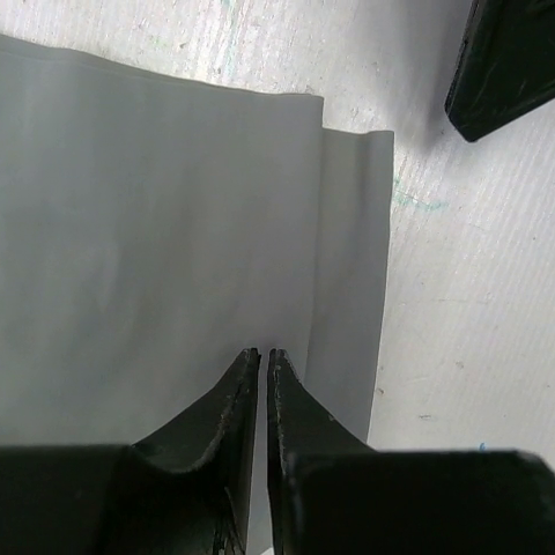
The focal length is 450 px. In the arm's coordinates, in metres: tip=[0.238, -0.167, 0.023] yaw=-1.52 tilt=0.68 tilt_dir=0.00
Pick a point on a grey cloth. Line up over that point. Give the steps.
Grey cloth: pixel (125, 226)
Spot straight below the gripper: (266, 343)
Offset right in the image ≈ -0.047 m
Offset up in the image ≈ 0.041 m
Image right, in the arm's axes = (cos(yaw), sin(yaw)) = (cos(-1.52), sin(-1.52)) = (0.051, -0.999)
Image up, in the arm's axes = (-sin(yaw), cos(yaw)) = (0.999, 0.051)
Move = offset right × image right + offset up × image up = -0.047 × (0.051, -0.999) + 0.041 × (0.999, 0.051) = (0.039, 0.049) m
New position = tip + move = (0.238, -0.167) + (0.039, 0.049) = (0.277, -0.118) m
Distance to move = √(0.039² + 0.049²) = 0.063 m
Already lined up (within 0.02 m)? 0.063 ≥ 0.02, so no
